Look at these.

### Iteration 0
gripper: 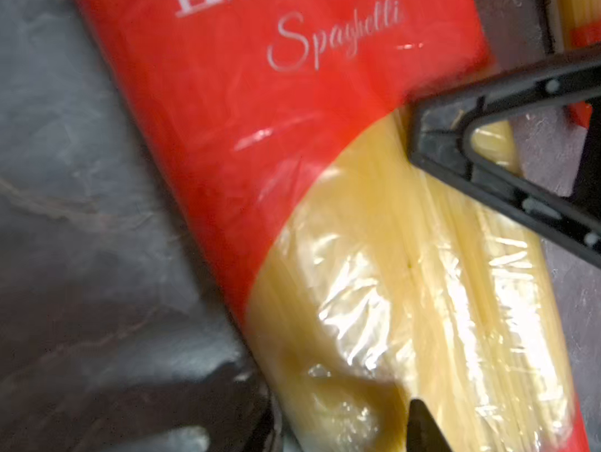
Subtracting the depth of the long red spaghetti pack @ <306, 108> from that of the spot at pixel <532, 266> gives 2.2 cm.
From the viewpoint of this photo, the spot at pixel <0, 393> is 7.5 cm away.
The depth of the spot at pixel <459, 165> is 8.5 cm.

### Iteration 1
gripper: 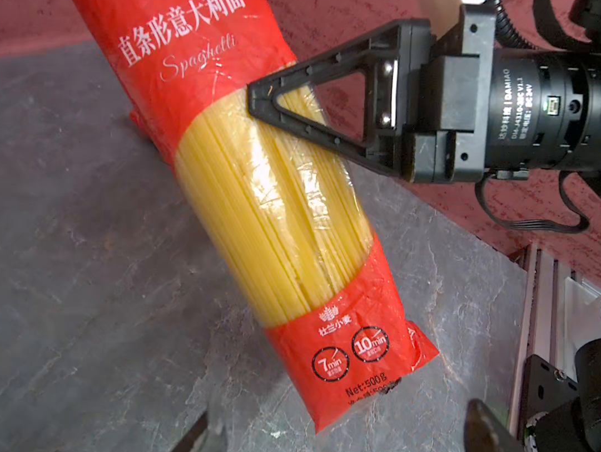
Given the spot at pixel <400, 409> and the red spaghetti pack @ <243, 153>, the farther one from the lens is the spot at pixel <400, 409>.
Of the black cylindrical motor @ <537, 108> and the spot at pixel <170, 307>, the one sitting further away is the spot at pixel <170, 307>.
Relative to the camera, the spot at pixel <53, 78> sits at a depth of 50.9 cm.
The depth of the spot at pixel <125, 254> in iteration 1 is 37.9 cm.

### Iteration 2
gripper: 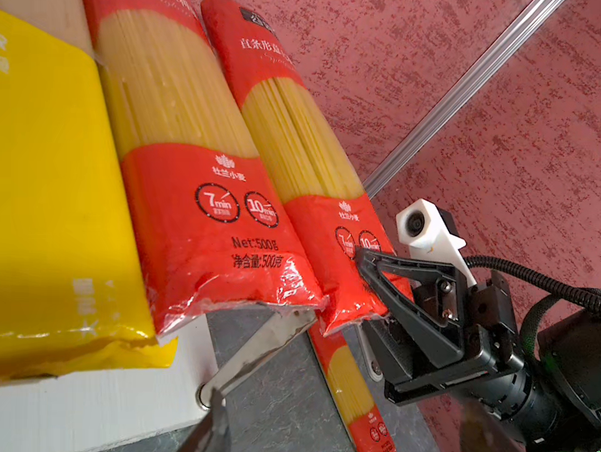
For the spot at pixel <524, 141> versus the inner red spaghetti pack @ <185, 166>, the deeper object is the spot at pixel <524, 141>.
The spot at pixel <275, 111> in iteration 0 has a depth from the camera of 7.6 cm.
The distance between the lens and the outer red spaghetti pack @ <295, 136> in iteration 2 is 23.6 cm.
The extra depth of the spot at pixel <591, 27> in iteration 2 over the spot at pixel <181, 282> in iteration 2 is 49.9 cm.
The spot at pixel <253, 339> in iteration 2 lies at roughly 40.7 cm from the camera.
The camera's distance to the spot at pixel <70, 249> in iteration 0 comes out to 8.0 cm.
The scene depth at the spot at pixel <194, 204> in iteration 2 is 15.6 cm.
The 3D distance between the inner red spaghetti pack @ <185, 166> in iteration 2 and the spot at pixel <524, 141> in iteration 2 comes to 76.0 cm.
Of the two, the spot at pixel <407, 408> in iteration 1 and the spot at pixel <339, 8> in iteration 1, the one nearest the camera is the spot at pixel <407, 408> in iteration 1.
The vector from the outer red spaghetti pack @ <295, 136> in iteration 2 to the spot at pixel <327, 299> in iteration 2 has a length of 9.9 cm.
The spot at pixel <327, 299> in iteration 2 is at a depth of 19.0 cm.
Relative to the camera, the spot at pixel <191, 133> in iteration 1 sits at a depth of 18.9 cm.
